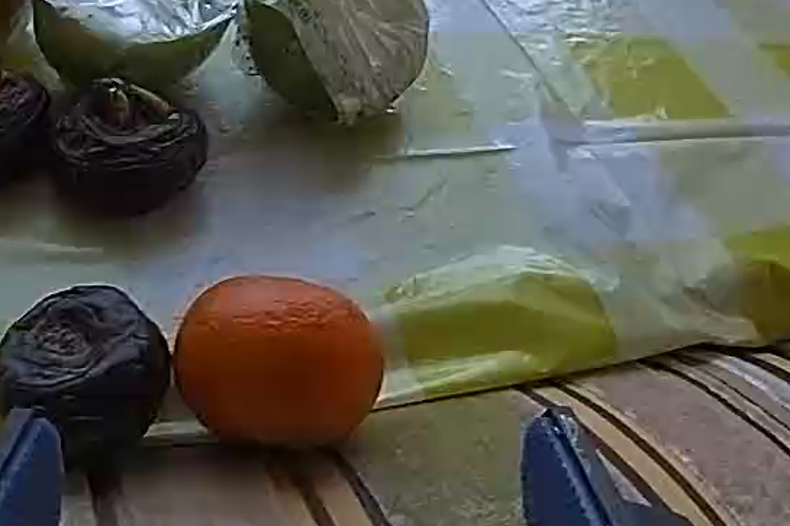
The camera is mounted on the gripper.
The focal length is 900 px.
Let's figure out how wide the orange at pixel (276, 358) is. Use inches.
1.6

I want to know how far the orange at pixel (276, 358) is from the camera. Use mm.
166

